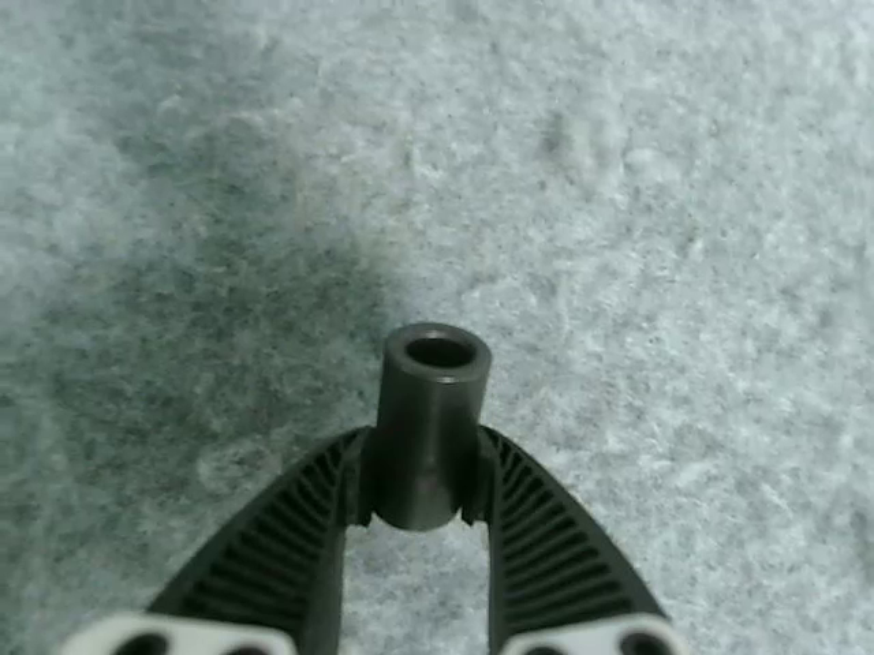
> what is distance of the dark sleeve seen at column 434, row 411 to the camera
0.11 m
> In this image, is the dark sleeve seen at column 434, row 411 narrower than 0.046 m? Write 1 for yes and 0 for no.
1
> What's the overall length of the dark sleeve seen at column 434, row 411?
0.04 m
